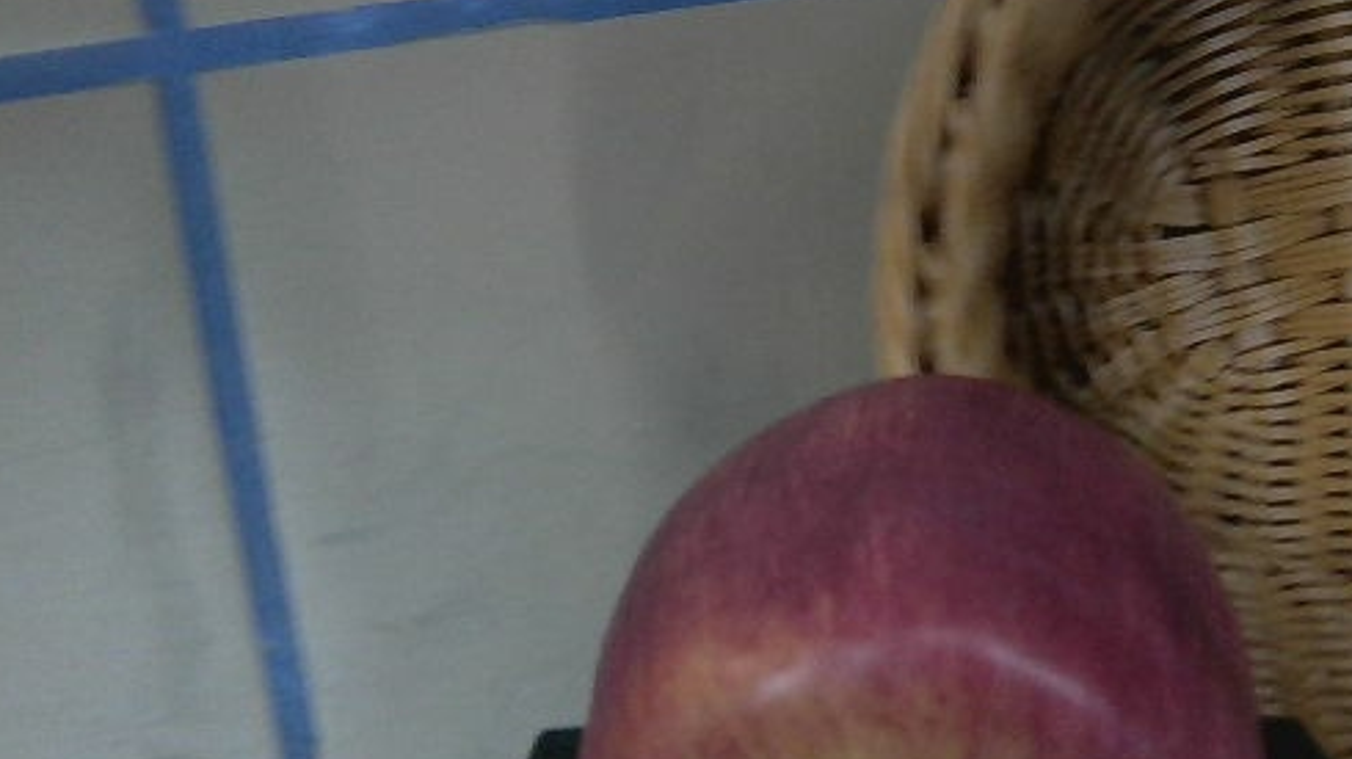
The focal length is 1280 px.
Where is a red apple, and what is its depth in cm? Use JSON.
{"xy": [920, 718], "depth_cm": 11.3}
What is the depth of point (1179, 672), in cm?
11.9
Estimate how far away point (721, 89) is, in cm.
30.2
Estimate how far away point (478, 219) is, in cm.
30.2
